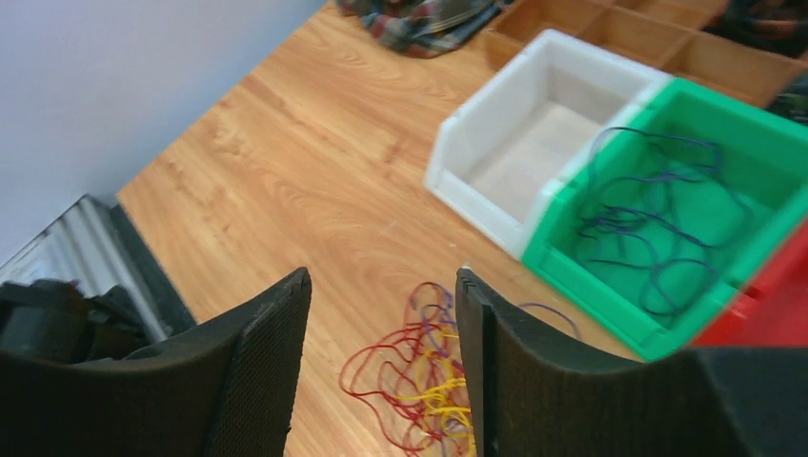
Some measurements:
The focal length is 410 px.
lateral correction for the white bin at (x=571, y=89): right
fingers to the white bin at (x=571, y=89) forward along the approach axis (centimetres): 27.9
